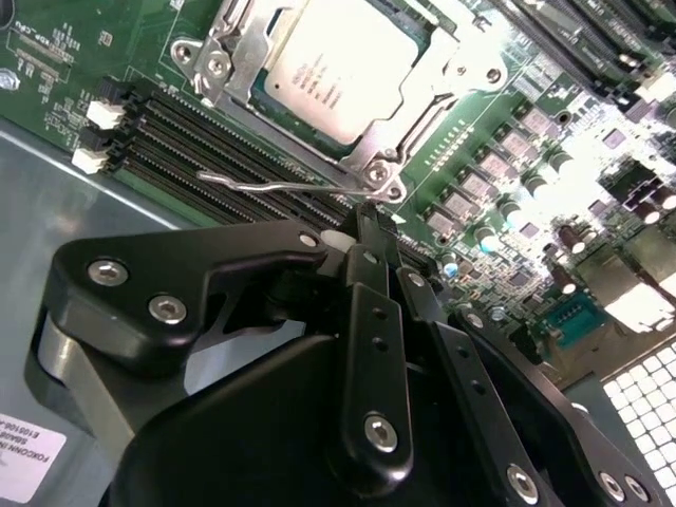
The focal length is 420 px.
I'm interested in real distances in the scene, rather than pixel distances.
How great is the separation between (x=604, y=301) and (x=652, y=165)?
0.056 metres

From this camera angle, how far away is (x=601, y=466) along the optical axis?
0.082 m

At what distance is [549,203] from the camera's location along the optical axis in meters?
0.172

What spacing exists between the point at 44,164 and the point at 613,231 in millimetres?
235

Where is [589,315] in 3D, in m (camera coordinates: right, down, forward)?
(0.118, 0.030, 0.192)

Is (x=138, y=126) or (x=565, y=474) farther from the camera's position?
(x=138, y=126)

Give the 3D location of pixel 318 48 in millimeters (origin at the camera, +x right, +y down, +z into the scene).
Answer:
(-6, -67, 137)

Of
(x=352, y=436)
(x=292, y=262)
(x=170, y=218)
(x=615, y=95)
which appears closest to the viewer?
(x=352, y=436)

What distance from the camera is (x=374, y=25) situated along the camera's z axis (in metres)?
0.133

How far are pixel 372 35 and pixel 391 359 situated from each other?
4.15 inches

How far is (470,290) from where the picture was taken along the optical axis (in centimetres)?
20.0

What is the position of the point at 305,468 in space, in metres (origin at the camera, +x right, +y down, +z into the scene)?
(-0.005, 0.032, 0.062)

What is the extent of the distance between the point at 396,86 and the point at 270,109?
0.151 feet

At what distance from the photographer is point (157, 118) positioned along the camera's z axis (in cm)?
15.7

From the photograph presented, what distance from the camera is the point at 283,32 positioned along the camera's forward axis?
0.444 feet

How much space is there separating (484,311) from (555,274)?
0.121 ft

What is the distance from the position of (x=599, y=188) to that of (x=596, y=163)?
0.039 feet

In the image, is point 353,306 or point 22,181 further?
point 22,181

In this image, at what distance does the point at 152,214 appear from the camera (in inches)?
6.93

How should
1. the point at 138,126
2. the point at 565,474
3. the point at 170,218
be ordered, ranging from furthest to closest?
the point at 170,218 → the point at 138,126 → the point at 565,474

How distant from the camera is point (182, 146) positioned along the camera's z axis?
163mm

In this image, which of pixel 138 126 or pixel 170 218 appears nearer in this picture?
pixel 138 126

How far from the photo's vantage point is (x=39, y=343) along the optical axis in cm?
7.5
